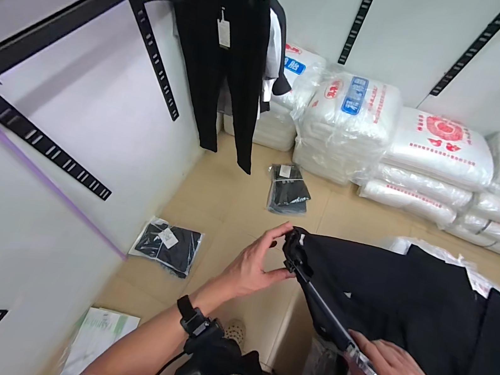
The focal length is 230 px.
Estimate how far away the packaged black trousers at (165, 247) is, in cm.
148.2
